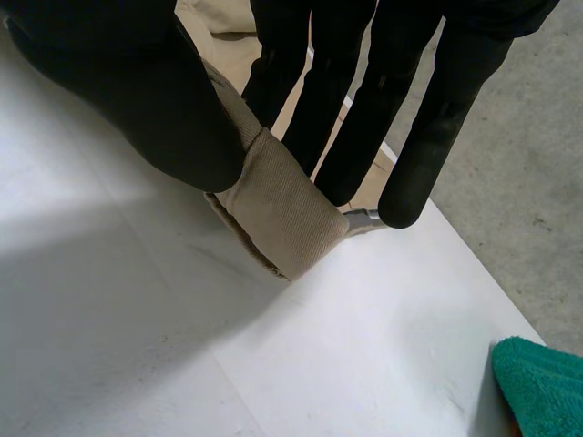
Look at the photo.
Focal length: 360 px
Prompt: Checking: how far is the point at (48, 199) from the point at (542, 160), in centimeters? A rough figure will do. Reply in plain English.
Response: Around 57 cm.

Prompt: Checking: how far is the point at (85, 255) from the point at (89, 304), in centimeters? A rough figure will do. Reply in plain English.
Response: Around 2 cm.

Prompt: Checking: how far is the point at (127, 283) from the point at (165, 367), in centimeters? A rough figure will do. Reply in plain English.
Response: Around 4 cm.

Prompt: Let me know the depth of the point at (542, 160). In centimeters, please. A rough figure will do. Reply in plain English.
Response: About 49 cm from the camera.

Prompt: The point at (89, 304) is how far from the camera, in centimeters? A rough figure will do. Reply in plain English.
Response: I'd say 13 cm.

